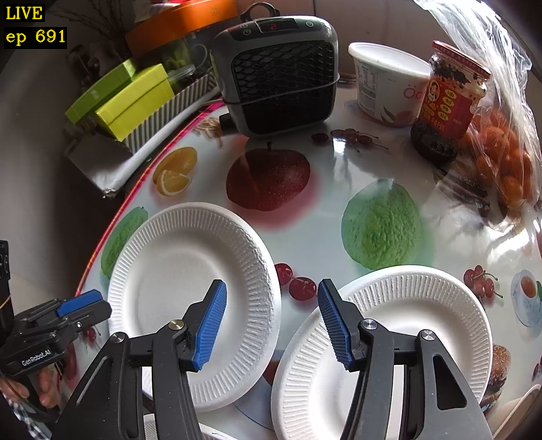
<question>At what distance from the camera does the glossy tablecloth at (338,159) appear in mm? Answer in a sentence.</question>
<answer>Along the camera's viewing axis, the glossy tablecloth at (338,159) is 194 millimetres out.</answer>
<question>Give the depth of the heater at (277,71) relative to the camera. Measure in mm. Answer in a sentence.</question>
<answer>The distance between the lens and the heater at (277,71) is 141 millimetres.</answer>
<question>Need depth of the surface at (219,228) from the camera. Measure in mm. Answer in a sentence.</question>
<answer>Looking through the camera, the surface at (219,228) is about 162 millimetres away.</answer>
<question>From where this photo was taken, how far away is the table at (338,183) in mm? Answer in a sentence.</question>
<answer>From where the picture was taken, the table at (338,183) is about 181 millimetres away.</answer>
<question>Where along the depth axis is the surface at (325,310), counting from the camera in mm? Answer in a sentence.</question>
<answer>The camera's distance to the surface at (325,310) comes out to 98 millimetres.</answer>
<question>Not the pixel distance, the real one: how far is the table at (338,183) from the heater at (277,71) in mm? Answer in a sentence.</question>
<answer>The direct distance between the table at (338,183) and the heater at (277,71) works out to 116 millimetres.</answer>
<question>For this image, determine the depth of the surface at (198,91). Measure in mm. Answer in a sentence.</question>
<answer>In camera coordinates, the surface at (198,91) has a depth of 325 millimetres.</answer>
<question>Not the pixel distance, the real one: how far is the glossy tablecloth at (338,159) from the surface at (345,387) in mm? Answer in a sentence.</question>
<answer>The straight-line distance between the glossy tablecloth at (338,159) and the surface at (345,387) is 200 millimetres.</answer>
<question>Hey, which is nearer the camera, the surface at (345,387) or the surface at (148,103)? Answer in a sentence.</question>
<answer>Of the two, the surface at (345,387) and the surface at (148,103), the one nearest the camera is the surface at (345,387).</answer>
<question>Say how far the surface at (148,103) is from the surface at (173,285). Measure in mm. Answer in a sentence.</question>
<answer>The surface at (148,103) and the surface at (173,285) sit about 339 millimetres from each other.</answer>
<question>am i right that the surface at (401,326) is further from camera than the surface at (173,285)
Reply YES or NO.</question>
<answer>NO</answer>
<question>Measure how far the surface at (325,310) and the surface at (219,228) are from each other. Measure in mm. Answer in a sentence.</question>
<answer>The distance separating the surface at (325,310) and the surface at (219,228) is roughly 103 millimetres.</answer>
